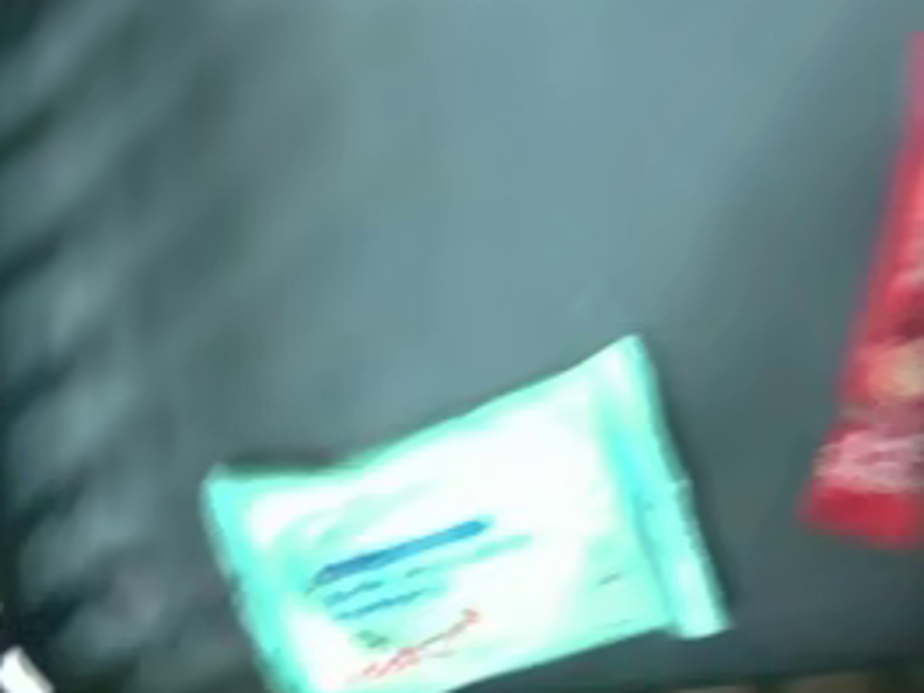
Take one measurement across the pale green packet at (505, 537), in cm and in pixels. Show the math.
Actual size ≈ 12.9 cm
Edges: (246, 621), (683, 481)
Size in pixels = √((683 - 246)² + (621 - 481)²) = 459 px
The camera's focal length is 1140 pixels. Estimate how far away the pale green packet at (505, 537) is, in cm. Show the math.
Distance = focal length × actual size / size in pixels = 1140 × 12.9 / 459 = 32.0 cm
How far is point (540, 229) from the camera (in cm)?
33.8
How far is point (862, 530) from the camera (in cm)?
33.7
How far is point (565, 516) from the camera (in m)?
0.317
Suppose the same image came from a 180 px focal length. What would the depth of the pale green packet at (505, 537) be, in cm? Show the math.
Distance = focal length × actual size / size in pixels = 180 × 12.9 / 459 = 5.1 cm
